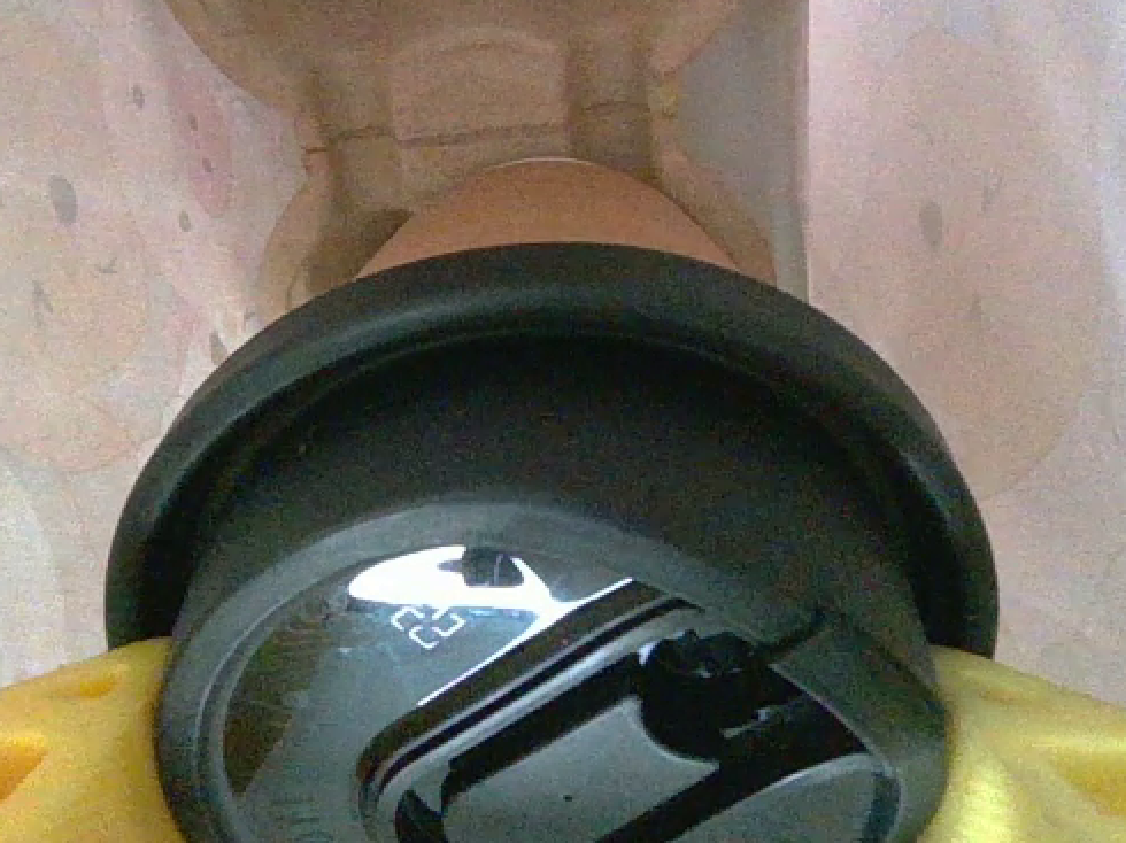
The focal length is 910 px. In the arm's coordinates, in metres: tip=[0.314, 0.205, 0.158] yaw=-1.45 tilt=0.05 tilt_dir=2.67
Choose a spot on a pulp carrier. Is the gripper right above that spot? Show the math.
Pulp carrier: at (472, 26)
Where the gripper would land: (548, 692)
Gap right in the picture ≈ -0.016 m
Gap up in the picture ≈ 0.050 m
Picture right, in the arm's axes = (cos(yaw), sin(yaw)) = (cos(-1.45), sin(-1.45)) = (0.121, -0.993)
Picture up, in the arm's axes = (-sin(yaw), cos(yaw)) = (0.993, 0.121)
Move = gap right × picture right + gap up × picture up = -0.016 × (0.121, -0.993) + 0.050 × (0.993, 0.121) = (0.048, 0.022) m
Goal = tip + move = (0.314, 0.205) + (0.048, 0.022) = (0.362, 0.227) m
Length of the move = √(0.048² + 0.022²) = 0.053 m
Lined up (within 0.02 m)? 0.053 ≥ 0.02, so no
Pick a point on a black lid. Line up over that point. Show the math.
Black lid: at (552, 623)
Where the gripper would land: (548, 692)
Gap right in the picture ≈ 0.001 m
Gap up in the picture ≈ 0.024 m
Picture right, in the arm's axes = (cos(yaw), sin(yaw)) = (cos(-1.45), sin(-1.45)) = (0.121, -0.993)
Picture up, in the arm's axes = (-sin(yaw), cos(yaw)) = (0.993, 0.121)
Move = gap right × picture right + gap up × picture up = 0.001 × (0.121, -0.993) + 0.024 × (0.993, 0.121) = (0.024, 0.002) m
Goal = tip + move = (0.314, 0.205) + (0.024, 0.002) = (0.338, 0.207) m
Length of the move = √(0.024² + 0.002²) = 0.024 m
Lined up to begin with (within 0.02 m)? 0.024 ≥ 0.02, so no
